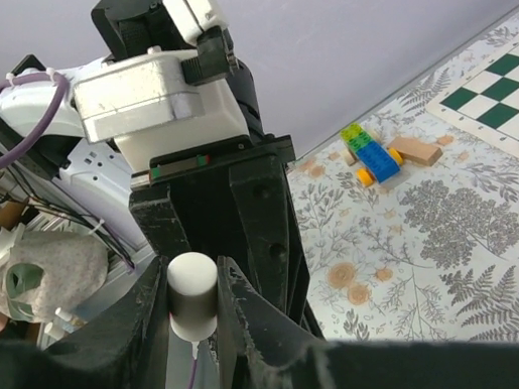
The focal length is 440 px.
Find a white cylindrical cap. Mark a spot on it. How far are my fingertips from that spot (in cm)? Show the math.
Where the fingertips would meet: pixel (193, 266), depth ≈ 14.9 cm
White cylindrical cap: pixel (192, 270), depth ≈ 13.0 cm
Ahead = object depth - fingertip depth = 13.0 - 14.9 = -1.9 cm
Right of the fingertips ≈ 0.0 cm
Down from the fingertips ≈ -0.1 cm
Straight-line distance = sqrt(ahead^2 + right^2 + down^2) = sqrt((-1.9)^2 + 0.0^2 + (-0.1)^2) = 1.9 cm
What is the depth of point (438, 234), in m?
0.515
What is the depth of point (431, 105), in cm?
65.6
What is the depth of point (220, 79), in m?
0.168
